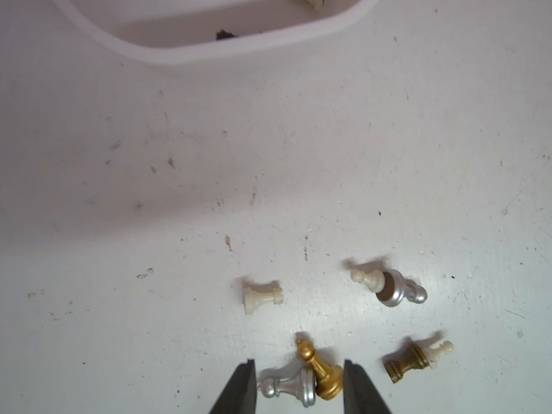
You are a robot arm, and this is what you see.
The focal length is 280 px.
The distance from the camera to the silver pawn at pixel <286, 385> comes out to 20 cm.
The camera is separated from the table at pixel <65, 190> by 19 cm.
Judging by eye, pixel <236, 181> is 20 cm from the camera.
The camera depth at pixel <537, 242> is 22 cm.
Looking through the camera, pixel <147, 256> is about 20 cm away.
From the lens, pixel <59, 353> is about 20 cm away.
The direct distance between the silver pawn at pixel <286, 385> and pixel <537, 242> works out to 23 cm.
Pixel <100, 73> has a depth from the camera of 19 cm.
